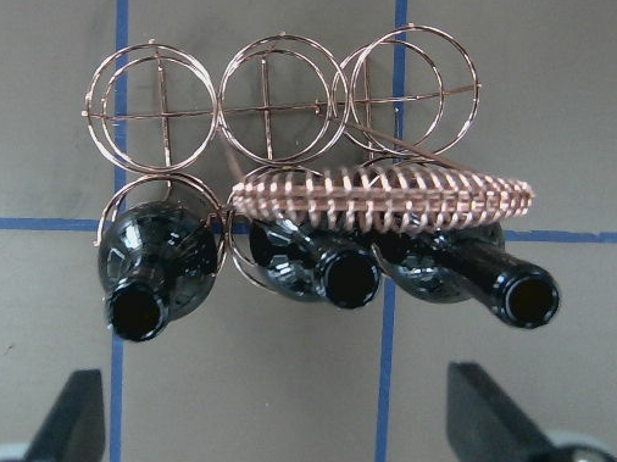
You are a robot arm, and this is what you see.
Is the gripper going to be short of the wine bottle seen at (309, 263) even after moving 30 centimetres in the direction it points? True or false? False.
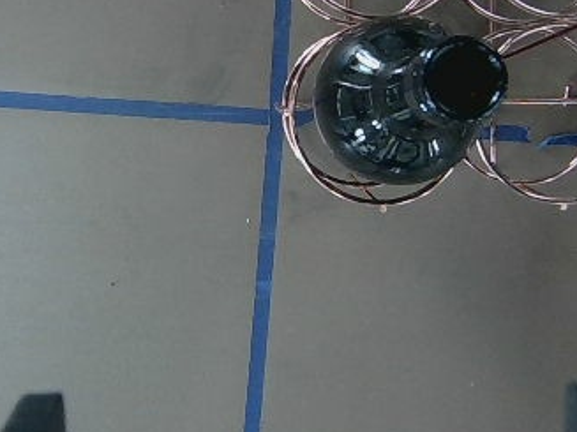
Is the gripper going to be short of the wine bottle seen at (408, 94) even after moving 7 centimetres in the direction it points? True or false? True.
